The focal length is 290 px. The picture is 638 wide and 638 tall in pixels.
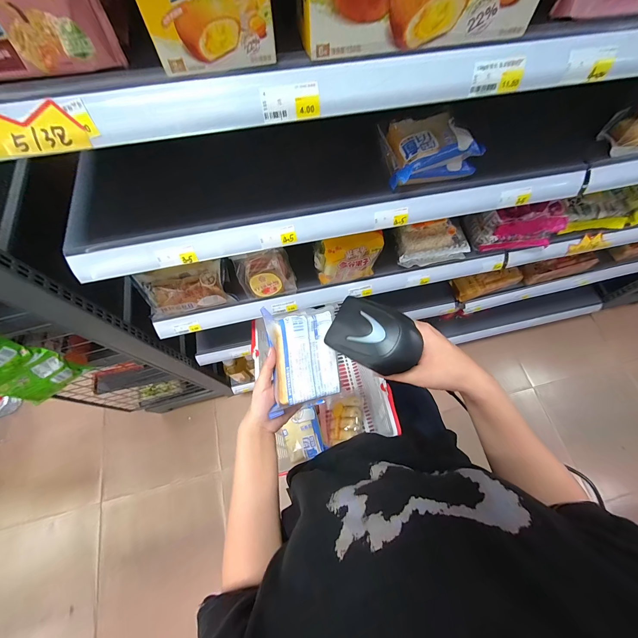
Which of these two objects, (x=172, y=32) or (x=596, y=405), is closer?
(x=172, y=32)

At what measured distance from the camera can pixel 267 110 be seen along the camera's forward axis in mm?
300

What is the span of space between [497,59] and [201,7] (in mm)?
298

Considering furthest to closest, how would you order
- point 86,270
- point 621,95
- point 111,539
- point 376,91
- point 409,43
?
point 111,539, point 621,95, point 86,270, point 376,91, point 409,43

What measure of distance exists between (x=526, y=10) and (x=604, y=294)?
5.600ft

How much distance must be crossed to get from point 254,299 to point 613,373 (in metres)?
1.894

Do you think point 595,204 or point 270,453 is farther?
point 595,204

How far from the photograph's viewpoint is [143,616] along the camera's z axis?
1.074 metres

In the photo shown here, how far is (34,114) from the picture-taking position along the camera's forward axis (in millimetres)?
270

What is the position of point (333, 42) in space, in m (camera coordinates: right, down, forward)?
(0.014, -0.267, 0.279)

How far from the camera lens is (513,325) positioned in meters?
1.587

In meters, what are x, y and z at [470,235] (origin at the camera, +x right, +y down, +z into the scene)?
(0.389, -0.214, 0.744)

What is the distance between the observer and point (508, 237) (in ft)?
2.326

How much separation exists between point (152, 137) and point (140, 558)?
1.484m

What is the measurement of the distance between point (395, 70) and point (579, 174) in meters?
0.435

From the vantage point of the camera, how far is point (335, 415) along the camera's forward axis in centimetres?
82.0

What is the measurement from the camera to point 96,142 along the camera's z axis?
0.289 metres

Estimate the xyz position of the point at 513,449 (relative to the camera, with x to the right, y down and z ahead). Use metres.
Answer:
(0.212, 0.142, 0.316)

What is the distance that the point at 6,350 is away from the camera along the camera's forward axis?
46.3 cm

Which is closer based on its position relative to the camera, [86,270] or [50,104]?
[50,104]

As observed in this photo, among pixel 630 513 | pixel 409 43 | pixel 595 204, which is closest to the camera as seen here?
pixel 409 43

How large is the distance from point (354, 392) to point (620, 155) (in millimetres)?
736

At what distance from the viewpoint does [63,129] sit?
27.8cm
